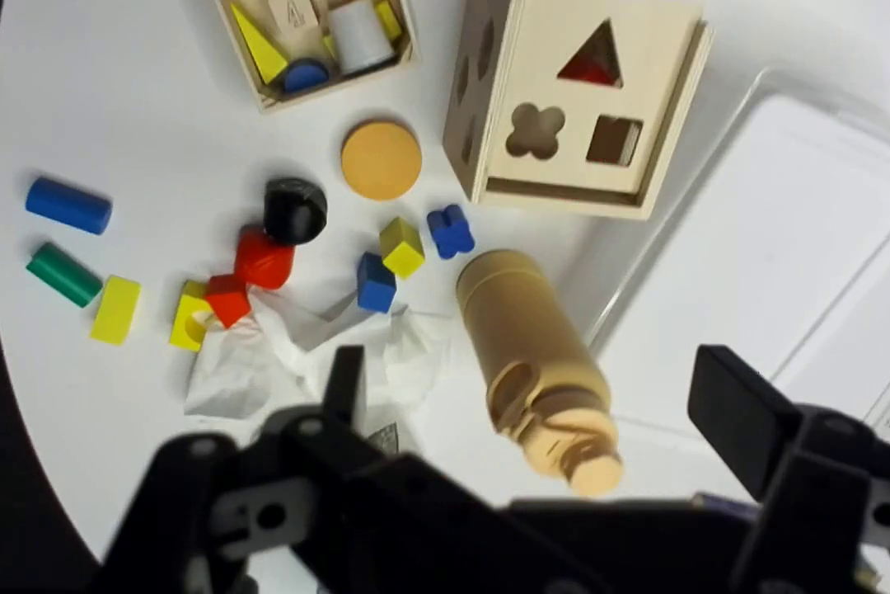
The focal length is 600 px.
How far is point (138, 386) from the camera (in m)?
0.649
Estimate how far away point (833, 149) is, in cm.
47.4
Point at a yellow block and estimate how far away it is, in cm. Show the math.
Location: (116, 310)
Opposite edges: (106, 341), (126, 279)
Size in the image = sqrt((126 - 106)**2 + (341 - 279)**2) = 65 px
True size ~ 6.4 cm
Distance = focal length * true size / size in the image = 600 * 6.4 / 65 = 59.1 cm
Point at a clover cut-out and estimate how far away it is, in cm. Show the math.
Location: (537, 124)
Opposite edges: (532, 154), (539, 110)
Size in the image = sqrt((539 - 532)**2 + (154 - 110)**2) = 45 px
True size ~ 3.0 cm
Distance = focal length * true size / size in the image = 600 * 3.0 / 45 = 40.0 cm
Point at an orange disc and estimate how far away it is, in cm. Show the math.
Location: (380, 149)
Opposite edges: (341, 161), (421, 161)
Size in the image = 421 - 341 = 80 px
True size ~ 7.1 cm
Distance = focal length * true size / size in the image = 600 * 7.1 / 80 = 53.2 cm
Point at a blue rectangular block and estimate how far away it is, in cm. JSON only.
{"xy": [377, 281], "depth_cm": 54.7}
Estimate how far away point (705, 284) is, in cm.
52.3
